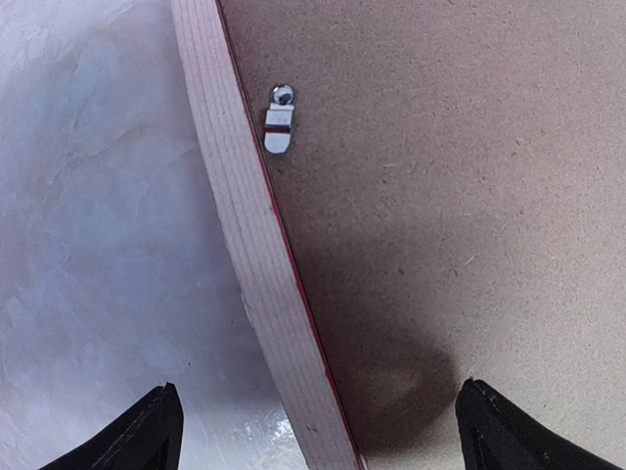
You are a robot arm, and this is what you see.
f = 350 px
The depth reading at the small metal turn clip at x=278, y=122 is 0.10 m.
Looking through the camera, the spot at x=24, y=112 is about 0.12 m away.
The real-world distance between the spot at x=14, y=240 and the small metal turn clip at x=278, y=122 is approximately 0.13 m.
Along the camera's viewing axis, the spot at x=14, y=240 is 0.12 m out.
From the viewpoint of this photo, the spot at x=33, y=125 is 0.12 m away.
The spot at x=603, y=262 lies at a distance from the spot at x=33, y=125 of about 0.25 m.
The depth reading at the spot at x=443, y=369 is 0.11 m.
